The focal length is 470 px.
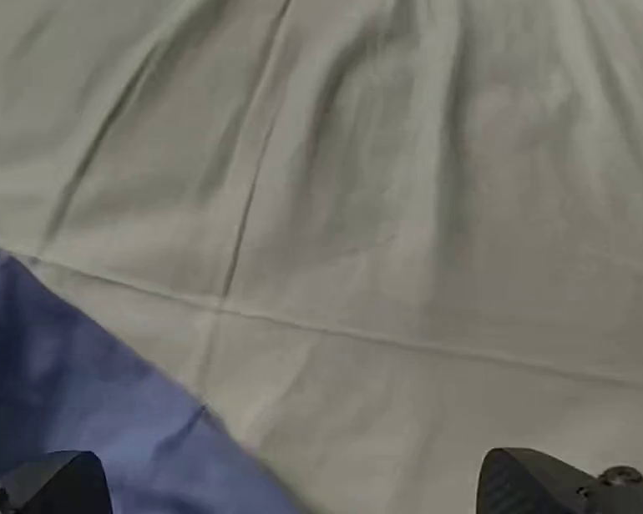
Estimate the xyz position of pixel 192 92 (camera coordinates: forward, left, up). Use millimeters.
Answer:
(198, 57, 74)

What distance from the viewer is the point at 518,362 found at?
6.35 inches

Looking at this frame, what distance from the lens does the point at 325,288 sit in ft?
0.535

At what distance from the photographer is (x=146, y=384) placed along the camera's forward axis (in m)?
0.135

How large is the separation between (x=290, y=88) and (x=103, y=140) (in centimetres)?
8.7

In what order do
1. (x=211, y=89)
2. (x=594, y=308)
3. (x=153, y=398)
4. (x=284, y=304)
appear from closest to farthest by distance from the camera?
(x=153, y=398) → (x=284, y=304) → (x=594, y=308) → (x=211, y=89)

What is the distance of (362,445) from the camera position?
0.456ft

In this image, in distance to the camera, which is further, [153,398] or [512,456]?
[153,398]

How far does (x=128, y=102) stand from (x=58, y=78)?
0.138 feet

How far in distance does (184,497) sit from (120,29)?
22.0 cm

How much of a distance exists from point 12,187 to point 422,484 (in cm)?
18.4

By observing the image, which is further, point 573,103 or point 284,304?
point 573,103

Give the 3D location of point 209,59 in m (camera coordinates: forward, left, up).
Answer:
(0.211, 0.053, 0.095)

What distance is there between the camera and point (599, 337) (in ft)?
0.565

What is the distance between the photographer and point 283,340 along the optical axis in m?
0.152

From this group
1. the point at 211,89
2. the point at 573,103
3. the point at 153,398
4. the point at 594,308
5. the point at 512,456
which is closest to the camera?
the point at 512,456

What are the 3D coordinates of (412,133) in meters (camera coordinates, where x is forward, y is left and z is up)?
(0.207, -0.042, 0.056)

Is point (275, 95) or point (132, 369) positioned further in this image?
point (275, 95)

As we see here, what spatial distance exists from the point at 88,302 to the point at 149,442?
0.052 meters

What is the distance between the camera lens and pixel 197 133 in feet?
0.615

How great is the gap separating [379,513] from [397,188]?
0.122 meters

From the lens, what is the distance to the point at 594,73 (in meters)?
0.271

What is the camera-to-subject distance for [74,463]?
8.6 centimetres
